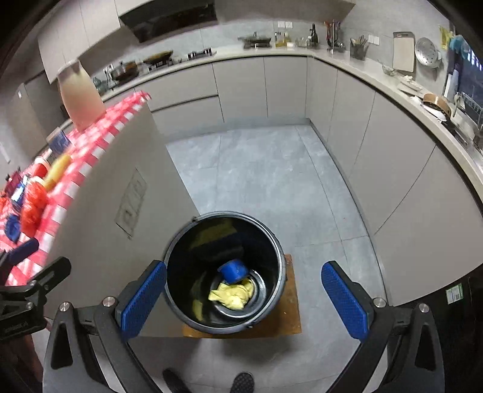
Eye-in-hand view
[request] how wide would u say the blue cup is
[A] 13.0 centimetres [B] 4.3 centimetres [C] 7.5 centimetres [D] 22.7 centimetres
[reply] C
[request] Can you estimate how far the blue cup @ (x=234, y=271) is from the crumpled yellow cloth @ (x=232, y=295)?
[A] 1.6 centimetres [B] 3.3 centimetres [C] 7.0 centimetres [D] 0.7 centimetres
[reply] C
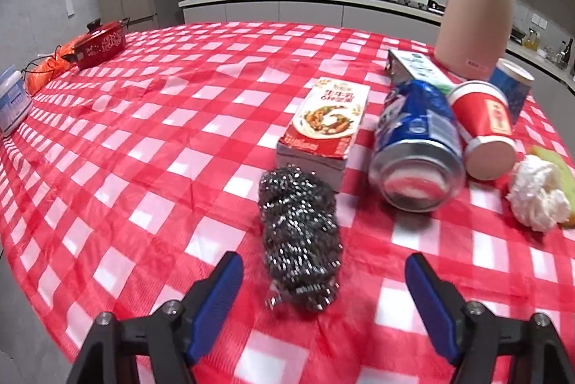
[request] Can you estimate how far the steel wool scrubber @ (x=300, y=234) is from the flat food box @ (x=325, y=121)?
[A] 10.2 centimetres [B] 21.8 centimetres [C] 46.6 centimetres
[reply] A
